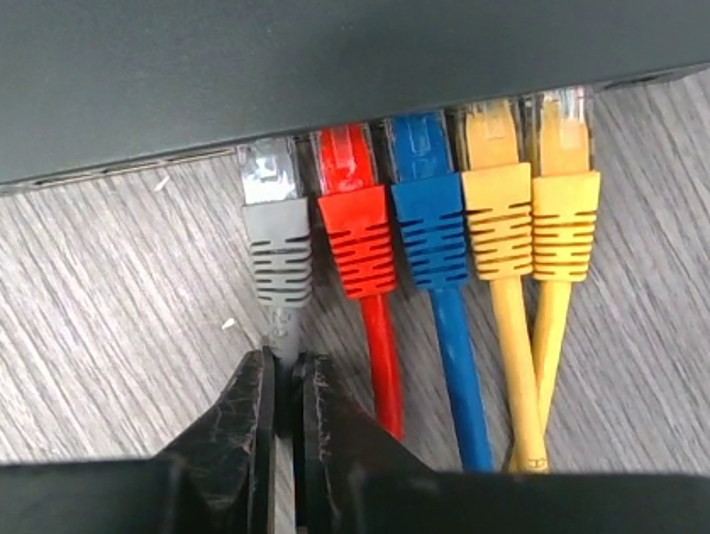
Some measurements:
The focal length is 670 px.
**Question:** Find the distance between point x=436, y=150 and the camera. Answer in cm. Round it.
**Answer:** 13

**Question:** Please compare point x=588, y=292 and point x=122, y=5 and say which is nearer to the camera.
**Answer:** point x=122, y=5

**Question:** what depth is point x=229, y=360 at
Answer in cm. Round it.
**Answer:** 15

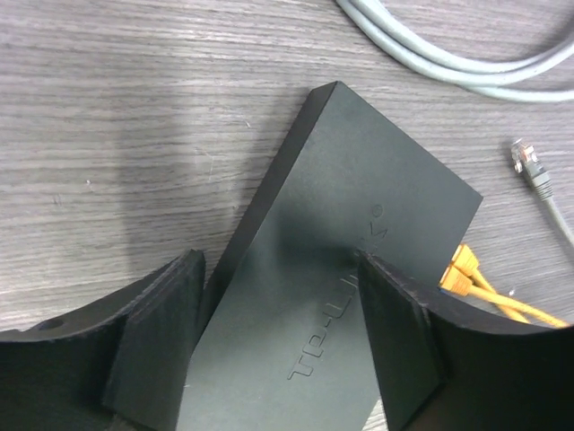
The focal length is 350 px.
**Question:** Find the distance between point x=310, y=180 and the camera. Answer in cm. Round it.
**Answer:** 14

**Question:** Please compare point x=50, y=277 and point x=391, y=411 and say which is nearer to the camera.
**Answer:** point x=391, y=411

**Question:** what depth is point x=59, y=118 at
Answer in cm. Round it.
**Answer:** 13

